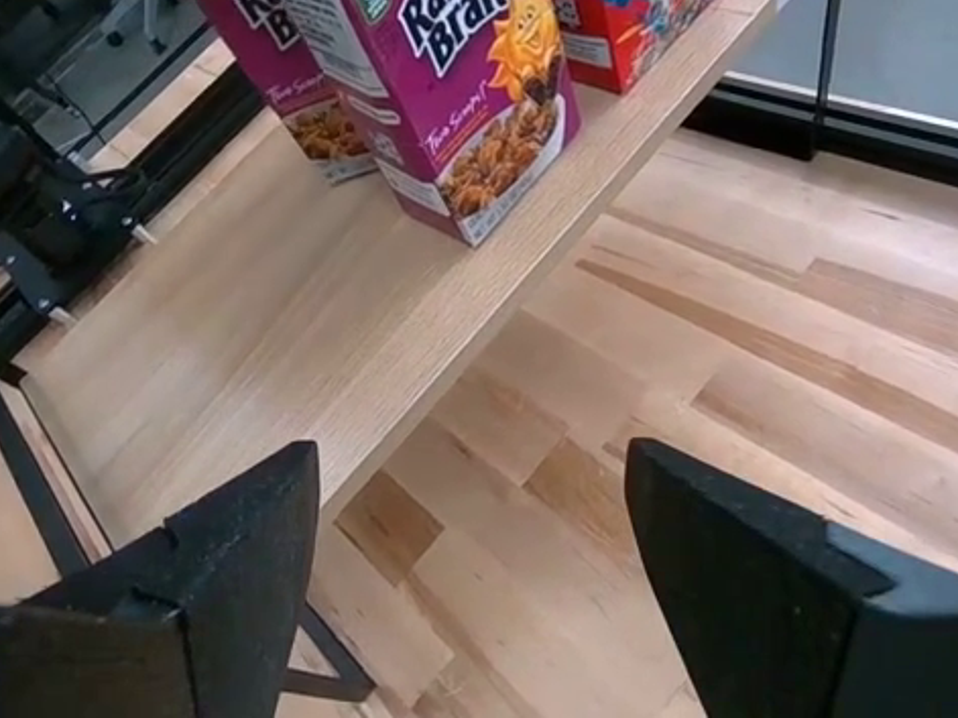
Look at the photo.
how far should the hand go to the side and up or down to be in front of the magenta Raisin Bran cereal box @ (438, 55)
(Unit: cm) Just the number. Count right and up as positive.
[-0.4, 7.0]
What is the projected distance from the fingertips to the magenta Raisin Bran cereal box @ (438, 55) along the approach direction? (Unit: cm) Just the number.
13.5
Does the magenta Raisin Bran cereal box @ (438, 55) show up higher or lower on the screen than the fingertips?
higher
